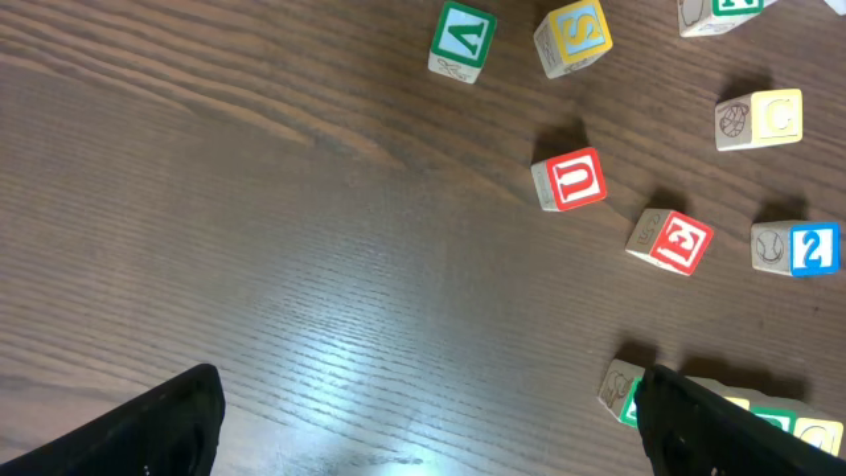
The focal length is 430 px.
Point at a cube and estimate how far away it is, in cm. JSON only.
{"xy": [571, 33], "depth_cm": 23.4}
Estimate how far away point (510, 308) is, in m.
0.28
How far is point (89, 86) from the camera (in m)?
0.26
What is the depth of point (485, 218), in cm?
27.2
